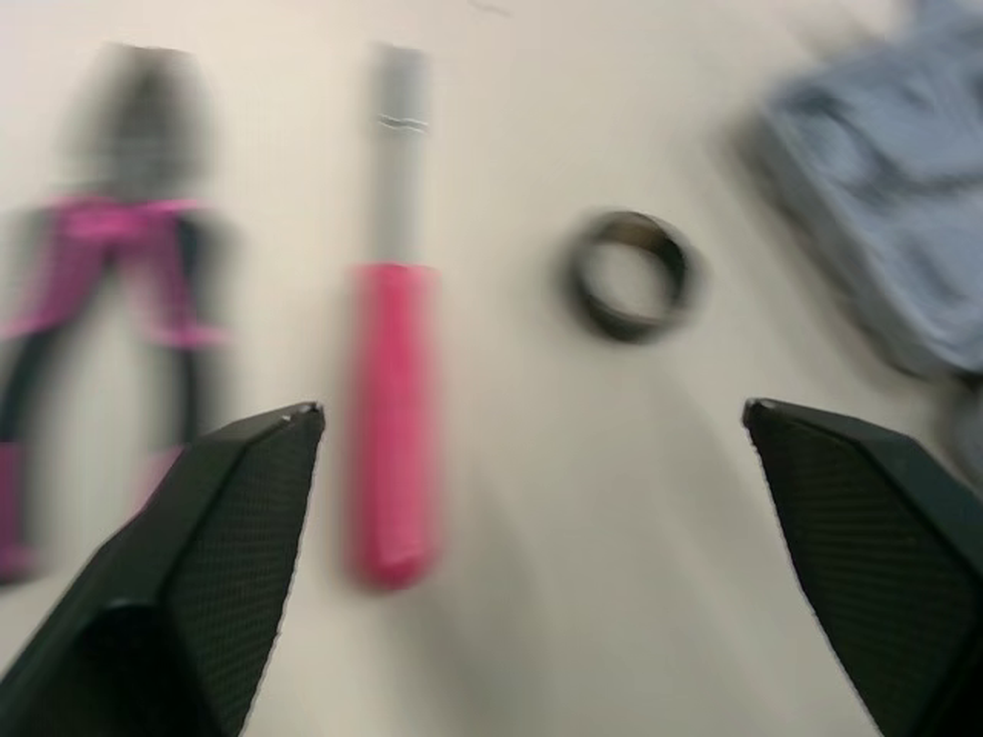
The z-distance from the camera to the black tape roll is 18.2 cm.
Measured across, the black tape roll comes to 3.9 cm.
